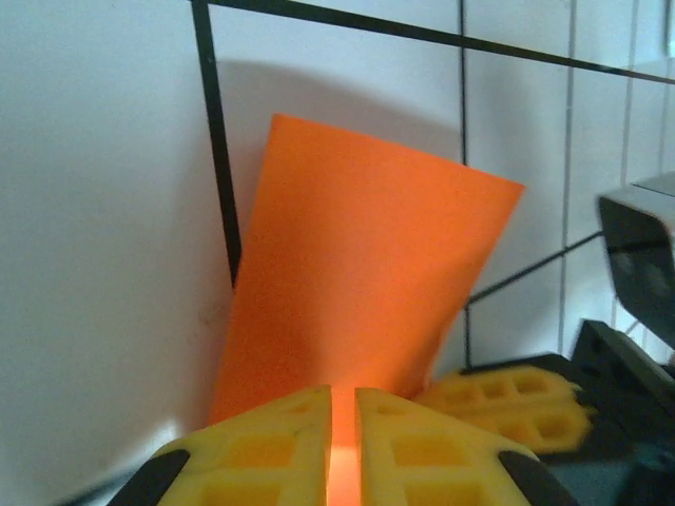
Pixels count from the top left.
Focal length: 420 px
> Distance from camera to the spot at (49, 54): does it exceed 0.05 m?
Yes
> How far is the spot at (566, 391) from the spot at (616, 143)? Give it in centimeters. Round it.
21 cm
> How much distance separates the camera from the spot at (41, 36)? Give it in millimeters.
71 mm
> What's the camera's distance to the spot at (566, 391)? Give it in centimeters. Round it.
13 cm
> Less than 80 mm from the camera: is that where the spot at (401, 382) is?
No
